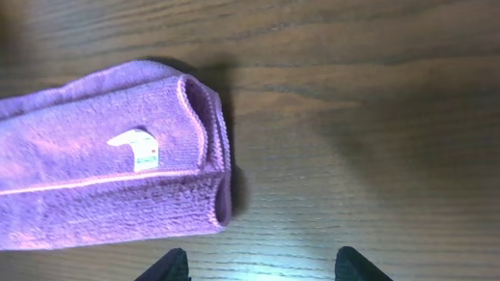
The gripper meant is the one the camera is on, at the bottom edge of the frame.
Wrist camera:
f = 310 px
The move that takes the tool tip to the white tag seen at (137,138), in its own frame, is 0.077 metres left, 0.000 metres up and 0.113 metres forward.
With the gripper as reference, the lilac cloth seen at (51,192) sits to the left.
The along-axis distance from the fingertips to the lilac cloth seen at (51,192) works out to 0.123 metres.
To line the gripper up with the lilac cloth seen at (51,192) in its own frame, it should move 0.152 metres left and 0.046 metres down.
